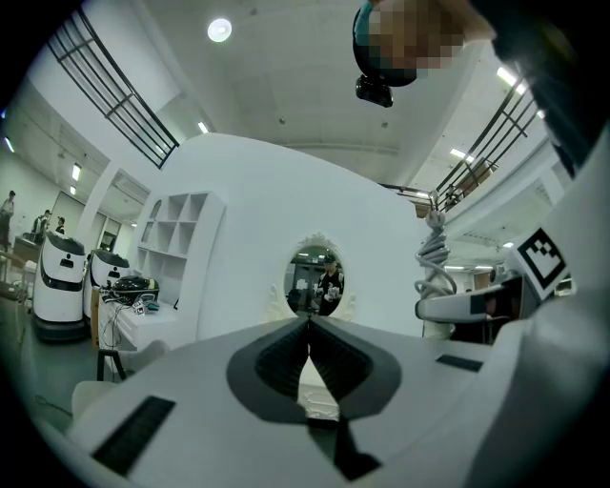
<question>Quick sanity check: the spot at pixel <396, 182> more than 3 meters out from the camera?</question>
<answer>Yes</answer>
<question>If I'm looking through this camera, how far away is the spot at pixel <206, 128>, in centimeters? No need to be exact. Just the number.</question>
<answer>331</answer>
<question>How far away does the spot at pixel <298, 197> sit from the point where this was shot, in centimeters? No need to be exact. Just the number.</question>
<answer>129</answer>
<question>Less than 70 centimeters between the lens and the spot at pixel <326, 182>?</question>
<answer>No</answer>
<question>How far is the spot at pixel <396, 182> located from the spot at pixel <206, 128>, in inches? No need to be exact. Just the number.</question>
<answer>289</answer>
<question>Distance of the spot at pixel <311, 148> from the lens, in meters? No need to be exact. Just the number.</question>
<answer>4.66</answer>
